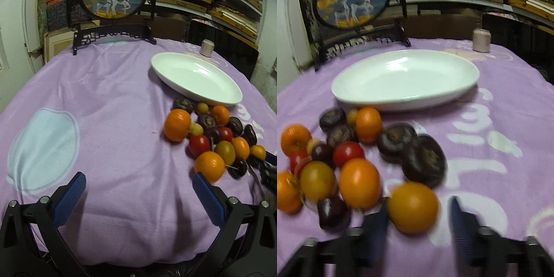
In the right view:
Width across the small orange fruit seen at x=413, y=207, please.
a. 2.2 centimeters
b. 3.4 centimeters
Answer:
b
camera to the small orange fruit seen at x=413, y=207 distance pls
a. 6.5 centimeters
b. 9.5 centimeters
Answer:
b
